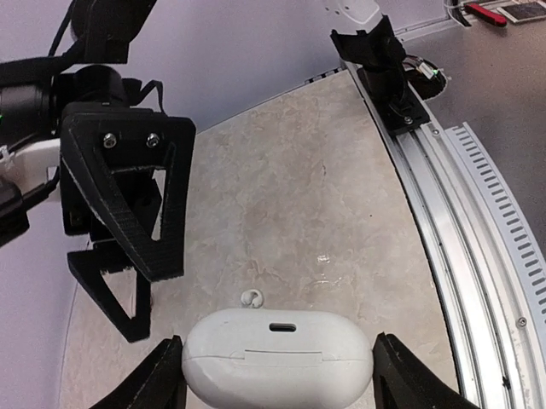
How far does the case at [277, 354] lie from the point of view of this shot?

3.3 inches

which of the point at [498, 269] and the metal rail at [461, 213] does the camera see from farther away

the metal rail at [461, 213]

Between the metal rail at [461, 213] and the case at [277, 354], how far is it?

12.3 inches

